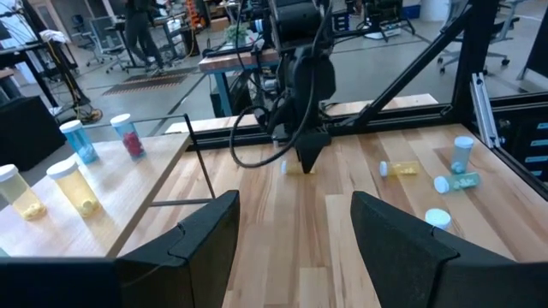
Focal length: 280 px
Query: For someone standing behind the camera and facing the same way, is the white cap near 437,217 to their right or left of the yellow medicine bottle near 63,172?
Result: right
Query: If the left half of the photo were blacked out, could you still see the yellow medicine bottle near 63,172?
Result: no
